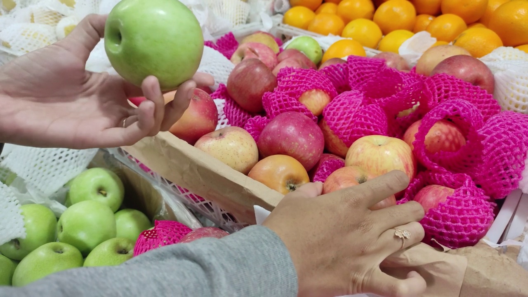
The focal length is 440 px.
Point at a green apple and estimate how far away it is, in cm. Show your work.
Position in the image: (46, 262)
Edge pixels: (12, 276), (78, 250)
Apparent size = sqrt((78 - 12)**2 + (276 - 250)**2) = 71 px
Real size ~ 8.1 cm
Distance from the camera = focal length * real size / apparent size = 440 * 8.1 / 71 = 50.2 cm
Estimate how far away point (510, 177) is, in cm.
44.1
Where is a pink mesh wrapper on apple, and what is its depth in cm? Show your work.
Position in the image: (454, 210)
Edge pixels: (416, 176), (483, 236)
Apparent size = sqrt((483 - 416)**2 + (236 - 176)**2) = 90 px
Real size ~ 8.7 cm
Distance from the camera = focal length * real size / apparent size = 440 * 8.7 / 90 = 42.5 cm
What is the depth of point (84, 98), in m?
0.431
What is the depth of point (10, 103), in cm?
40.3
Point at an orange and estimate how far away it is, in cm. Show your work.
Position in the image: (478, 41)
Edge pixels: (453, 41), (501, 42)
Apparent size = sqrt((501 - 453)**2 + (42 - 41)**2) = 48 px
Real size ~ 7.5 cm
Distance from the camera = focal length * real size / apparent size = 440 * 7.5 / 48 = 68.8 cm
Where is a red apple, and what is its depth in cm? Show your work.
Position in the image: (352, 180)
Edge pixels: (330, 174), (395, 199)
Apparent size = sqrt((395 - 330)**2 + (199 - 174)**2) = 70 px
Real size ~ 7.3 cm
Distance from the camera = focal length * real size / apparent size = 440 * 7.3 / 70 = 45.9 cm
